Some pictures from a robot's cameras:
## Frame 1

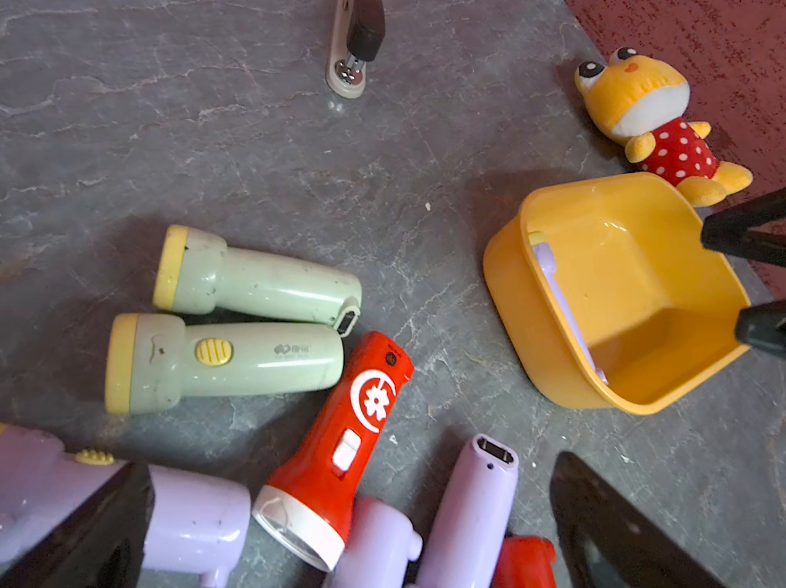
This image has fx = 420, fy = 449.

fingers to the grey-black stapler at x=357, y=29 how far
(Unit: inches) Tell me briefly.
Around 12.7 inches, I'd say.
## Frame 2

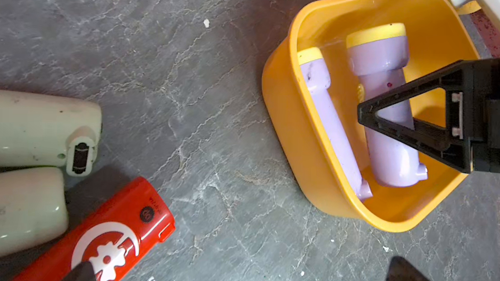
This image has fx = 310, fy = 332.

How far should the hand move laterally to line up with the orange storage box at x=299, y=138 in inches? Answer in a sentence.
It comes to 1.7 inches right.
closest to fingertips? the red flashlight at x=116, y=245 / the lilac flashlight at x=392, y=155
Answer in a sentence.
The red flashlight is nearer.
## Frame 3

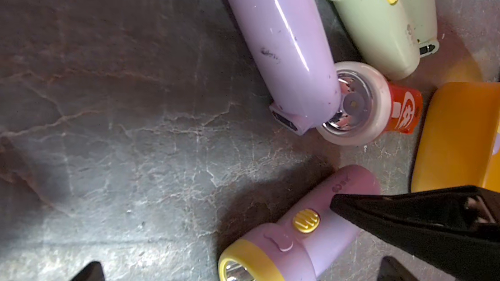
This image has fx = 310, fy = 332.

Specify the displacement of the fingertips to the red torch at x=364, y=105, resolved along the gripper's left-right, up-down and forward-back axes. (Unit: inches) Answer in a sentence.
Move 2.7 inches right, 0.3 inches up and 3.5 inches forward.
